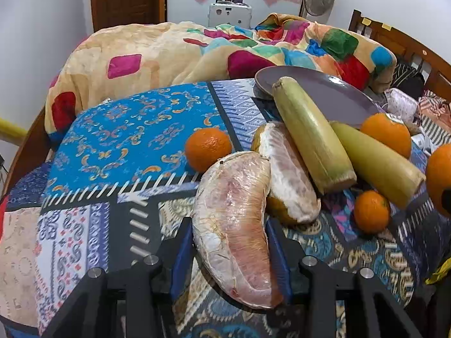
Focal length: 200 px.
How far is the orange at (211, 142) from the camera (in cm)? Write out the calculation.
Real size ≈ 3.6 cm
Endpoints: (187, 160), (225, 133)
Size in the image = √((225 − 187)² + (160 − 133)²) = 47 px
Distance from the camera = focal length × real size / size in the image = 200 × 3.6 / 47 = 15.3 cm
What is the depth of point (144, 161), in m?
0.163
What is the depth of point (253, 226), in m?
0.107
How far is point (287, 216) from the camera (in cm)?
12.5
